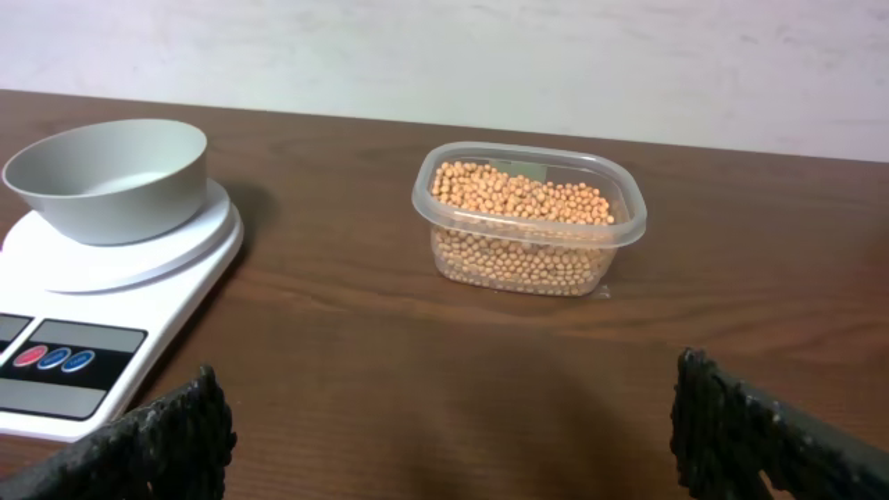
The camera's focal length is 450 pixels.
If someone accidentally deleted half the image and the part of the scale at pixel column 100, row 303 vanished, which half went, left or right? left
Which way should a virtual pan shift the view, right or left, so that the scale at pixel column 100, row 303 drifts toward the edge? right
